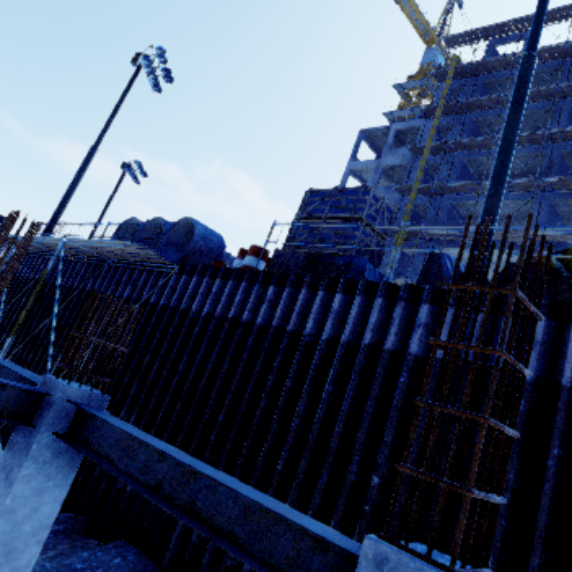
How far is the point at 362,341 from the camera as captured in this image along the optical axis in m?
9.53

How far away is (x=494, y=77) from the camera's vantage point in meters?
40.9

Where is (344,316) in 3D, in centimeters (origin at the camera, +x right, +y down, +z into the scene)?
(119, 56, 1009)

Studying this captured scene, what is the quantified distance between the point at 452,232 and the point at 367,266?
26267 mm

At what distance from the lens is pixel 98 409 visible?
645 centimetres

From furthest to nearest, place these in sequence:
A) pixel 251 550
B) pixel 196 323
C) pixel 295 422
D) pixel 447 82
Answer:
1. pixel 447 82
2. pixel 196 323
3. pixel 295 422
4. pixel 251 550

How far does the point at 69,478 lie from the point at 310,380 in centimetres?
442

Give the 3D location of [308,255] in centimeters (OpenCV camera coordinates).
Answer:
(62, -80, 1266)

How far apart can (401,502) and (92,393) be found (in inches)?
179

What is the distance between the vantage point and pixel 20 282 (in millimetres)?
22183

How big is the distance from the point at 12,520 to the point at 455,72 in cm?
4603

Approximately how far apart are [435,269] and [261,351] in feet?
18.2

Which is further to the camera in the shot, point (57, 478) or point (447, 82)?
point (447, 82)

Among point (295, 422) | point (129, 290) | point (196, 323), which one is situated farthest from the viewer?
point (129, 290)

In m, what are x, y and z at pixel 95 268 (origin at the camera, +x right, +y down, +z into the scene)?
(-6.13, -0.70, 18.31)

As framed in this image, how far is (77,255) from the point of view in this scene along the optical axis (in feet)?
64.1

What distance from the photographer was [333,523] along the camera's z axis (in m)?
8.43

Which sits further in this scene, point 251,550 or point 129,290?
point 129,290

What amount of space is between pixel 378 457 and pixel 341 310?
9.42ft

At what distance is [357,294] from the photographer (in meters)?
9.91

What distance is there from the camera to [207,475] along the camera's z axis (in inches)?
175

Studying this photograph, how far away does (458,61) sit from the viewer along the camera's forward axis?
136ft
